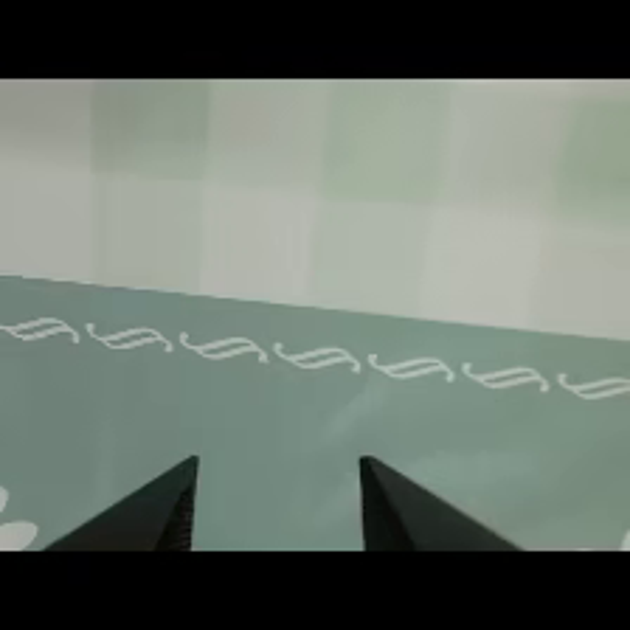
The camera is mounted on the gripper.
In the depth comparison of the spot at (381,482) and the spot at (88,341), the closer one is the spot at (381,482).
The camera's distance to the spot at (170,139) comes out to 23 cm.
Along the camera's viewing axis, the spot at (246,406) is 26 cm out.
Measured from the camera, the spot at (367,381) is 26 cm away.
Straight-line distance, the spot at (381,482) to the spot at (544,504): 14 cm.
